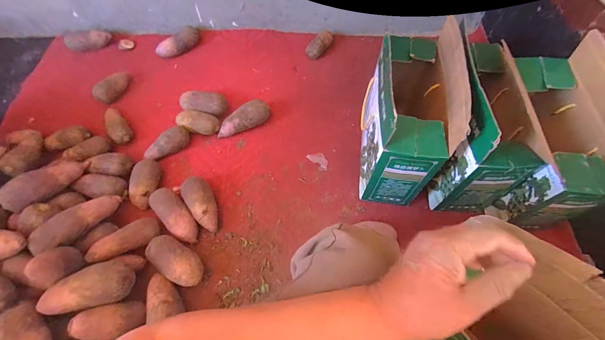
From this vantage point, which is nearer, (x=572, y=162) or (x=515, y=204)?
(x=572, y=162)

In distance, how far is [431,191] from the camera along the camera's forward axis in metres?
0.780

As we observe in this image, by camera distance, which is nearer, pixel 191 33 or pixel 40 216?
pixel 40 216

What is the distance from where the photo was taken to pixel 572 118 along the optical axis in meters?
0.653

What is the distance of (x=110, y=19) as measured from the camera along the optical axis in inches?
40.60

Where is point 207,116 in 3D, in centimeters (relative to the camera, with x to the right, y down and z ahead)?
(-28.4, -15.9, 87.0)

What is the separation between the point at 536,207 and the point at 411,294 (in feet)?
1.881

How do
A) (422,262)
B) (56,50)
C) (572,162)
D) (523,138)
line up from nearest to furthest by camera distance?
(422,262) < (572,162) < (523,138) < (56,50)

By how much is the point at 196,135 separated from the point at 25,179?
1.343 feet

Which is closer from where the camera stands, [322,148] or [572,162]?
[572,162]

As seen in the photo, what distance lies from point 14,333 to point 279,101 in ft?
2.683

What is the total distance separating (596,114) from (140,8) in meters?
1.310

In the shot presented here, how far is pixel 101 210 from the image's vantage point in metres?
0.698

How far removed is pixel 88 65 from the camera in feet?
3.336

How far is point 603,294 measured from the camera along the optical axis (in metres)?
0.309

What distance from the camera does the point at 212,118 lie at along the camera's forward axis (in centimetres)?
87.7

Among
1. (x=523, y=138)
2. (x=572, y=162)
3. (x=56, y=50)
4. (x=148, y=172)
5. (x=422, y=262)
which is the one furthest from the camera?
(x=56, y=50)

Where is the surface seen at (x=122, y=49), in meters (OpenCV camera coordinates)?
(-0.643, -0.429, 1.040)

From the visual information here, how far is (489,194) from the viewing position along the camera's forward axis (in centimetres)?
69.0

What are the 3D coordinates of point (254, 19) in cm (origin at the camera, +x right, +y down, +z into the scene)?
(-16.9, -53.1, 102.9)

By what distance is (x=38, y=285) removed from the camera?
0.580 meters

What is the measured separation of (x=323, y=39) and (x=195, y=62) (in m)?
0.461

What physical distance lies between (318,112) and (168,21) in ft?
2.113
